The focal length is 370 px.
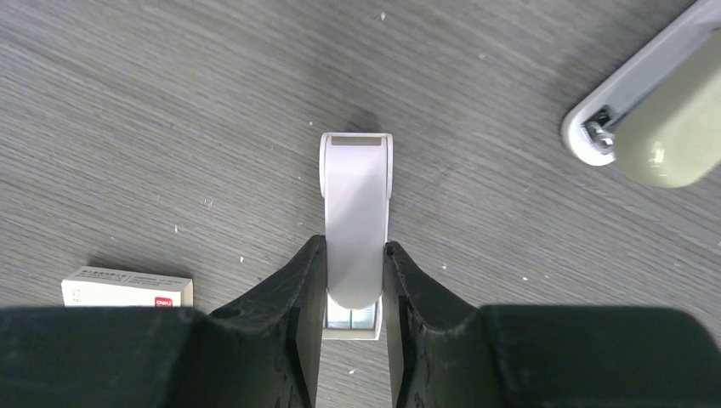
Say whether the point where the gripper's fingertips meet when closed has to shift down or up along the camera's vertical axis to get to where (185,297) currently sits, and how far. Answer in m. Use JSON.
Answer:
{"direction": "down", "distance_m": 0.029}

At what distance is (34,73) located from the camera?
0.501 ft

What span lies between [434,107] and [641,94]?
86 millimetres

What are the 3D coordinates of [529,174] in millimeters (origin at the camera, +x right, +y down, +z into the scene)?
(79, -15, 175)

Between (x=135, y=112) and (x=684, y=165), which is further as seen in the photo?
(x=135, y=112)

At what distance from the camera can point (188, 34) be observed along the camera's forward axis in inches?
5.85

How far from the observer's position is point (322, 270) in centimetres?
12.3

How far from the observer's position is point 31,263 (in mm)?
186

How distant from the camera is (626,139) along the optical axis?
0.127 m

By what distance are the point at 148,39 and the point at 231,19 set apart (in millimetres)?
36

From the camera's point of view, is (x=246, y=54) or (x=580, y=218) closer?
(x=246, y=54)

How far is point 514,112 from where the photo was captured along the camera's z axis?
164 millimetres

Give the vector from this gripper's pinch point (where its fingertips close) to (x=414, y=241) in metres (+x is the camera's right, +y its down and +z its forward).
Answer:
(0.029, 0.002, 0.037)

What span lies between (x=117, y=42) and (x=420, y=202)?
0.483 feet

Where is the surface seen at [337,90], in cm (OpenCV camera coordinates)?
(-1.1, -4.9, 15.8)

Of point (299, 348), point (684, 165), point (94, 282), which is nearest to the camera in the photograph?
point (299, 348)

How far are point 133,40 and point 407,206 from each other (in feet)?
0.452

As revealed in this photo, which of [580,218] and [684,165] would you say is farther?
[580,218]

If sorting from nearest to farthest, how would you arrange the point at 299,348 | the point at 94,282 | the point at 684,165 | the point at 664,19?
1. the point at 299,348
2. the point at 684,165
3. the point at 664,19
4. the point at 94,282

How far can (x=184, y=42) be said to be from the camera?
150 millimetres

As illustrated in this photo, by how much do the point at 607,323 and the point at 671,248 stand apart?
212mm

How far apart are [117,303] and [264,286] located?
0.128 m

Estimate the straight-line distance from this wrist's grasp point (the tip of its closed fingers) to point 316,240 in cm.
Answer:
1.8

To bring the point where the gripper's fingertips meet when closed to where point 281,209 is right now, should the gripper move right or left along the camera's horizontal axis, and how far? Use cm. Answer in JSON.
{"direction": "left", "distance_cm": 3.6}

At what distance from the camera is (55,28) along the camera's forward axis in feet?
0.482

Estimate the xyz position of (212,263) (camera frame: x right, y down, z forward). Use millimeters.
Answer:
(-77, 30, 188)

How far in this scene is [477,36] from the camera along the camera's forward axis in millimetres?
152
